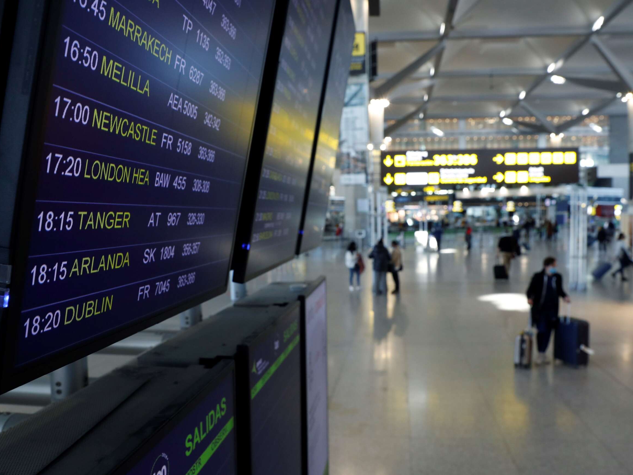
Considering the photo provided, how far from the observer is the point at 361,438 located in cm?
575

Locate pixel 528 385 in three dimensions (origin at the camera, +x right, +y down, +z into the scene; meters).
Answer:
(2.83, 1.98, 7.43)

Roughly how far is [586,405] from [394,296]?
846 centimetres

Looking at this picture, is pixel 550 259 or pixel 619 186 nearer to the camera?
pixel 550 259

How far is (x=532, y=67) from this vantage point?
1589 inches

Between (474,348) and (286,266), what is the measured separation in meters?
8.50

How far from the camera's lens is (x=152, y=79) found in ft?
5.02

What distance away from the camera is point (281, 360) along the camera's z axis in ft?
8.80

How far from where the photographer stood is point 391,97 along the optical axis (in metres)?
42.6

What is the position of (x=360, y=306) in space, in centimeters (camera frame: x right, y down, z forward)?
(105, 167, 1348)

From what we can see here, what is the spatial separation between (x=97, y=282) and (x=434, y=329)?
10063 mm

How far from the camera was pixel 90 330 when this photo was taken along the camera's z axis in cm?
138

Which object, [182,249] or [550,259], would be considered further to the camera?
[550,259]

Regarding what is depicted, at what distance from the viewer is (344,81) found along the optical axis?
5269mm

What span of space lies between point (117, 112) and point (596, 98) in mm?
54419

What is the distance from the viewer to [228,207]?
7.62 ft

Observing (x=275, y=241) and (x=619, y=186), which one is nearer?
(x=275, y=241)

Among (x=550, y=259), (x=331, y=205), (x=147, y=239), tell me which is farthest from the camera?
(x=331, y=205)

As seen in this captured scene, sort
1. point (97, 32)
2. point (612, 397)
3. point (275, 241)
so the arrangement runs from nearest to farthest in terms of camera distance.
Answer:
point (97, 32) → point (275, 241) → point (612, 397)

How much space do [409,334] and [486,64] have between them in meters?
34.7

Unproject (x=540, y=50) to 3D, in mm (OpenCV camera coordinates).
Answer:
(15096, -12600, 37539)

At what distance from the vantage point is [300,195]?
4.04 meters

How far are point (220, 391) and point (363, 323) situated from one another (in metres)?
9.83
